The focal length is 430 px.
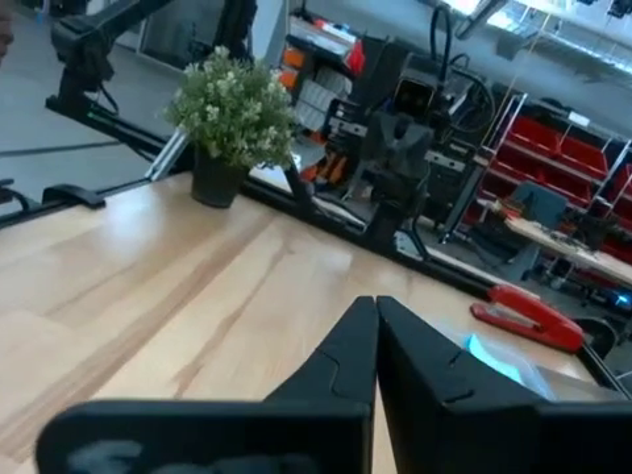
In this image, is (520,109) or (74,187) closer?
(74,187)

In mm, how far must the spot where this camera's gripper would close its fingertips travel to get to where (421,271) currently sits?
649

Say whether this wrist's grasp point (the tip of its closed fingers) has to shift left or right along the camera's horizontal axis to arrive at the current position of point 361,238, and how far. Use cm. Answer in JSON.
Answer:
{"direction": "right", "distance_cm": 6.5}

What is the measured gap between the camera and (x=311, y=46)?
99.75 inches

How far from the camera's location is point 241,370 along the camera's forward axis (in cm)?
35.1

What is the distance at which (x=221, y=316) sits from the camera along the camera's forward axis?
1.340ft

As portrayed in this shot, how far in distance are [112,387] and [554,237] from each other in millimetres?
2630

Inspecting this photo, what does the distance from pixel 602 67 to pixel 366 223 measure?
4592 mm

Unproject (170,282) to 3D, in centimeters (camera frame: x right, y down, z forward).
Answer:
(-14.4, 4.5, 42.7)

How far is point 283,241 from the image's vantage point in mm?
633

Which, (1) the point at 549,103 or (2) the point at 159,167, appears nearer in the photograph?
(2) the point at 159,167

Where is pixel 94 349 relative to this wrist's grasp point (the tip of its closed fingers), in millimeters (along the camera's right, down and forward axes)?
(-175, 63, 205)

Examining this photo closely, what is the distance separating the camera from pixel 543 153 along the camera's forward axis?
364.0 cm

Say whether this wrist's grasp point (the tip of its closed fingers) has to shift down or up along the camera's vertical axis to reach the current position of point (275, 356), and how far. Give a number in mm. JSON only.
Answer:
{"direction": "down", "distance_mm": 88}

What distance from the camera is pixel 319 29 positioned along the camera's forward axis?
2.52 meters

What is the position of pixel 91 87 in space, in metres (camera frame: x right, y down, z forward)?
(-0.401, -0.267, 0.775)

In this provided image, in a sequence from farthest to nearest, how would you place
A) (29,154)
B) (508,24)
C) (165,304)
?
(508,24) → (29,154) → (165,304)

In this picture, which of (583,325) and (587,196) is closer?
(583,325)

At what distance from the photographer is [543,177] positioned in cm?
371.3

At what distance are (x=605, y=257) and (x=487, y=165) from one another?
1.32m

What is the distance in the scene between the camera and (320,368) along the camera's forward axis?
68 millimetres

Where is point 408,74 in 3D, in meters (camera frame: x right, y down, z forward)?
(0.113, -0.197, 0.513)

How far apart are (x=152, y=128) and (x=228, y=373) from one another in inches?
23.73

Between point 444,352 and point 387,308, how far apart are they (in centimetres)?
2.4

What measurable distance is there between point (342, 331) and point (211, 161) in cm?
54.6

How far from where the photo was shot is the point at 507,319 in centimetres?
64.6

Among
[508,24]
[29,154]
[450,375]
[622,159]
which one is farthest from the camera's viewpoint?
[508,24]
